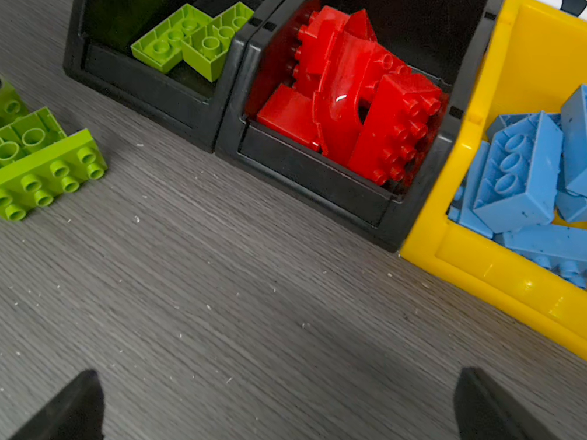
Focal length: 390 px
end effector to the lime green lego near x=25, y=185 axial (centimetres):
12.9
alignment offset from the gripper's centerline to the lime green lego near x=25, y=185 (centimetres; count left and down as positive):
[15.1, 2.2]
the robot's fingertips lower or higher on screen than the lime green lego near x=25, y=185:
lower
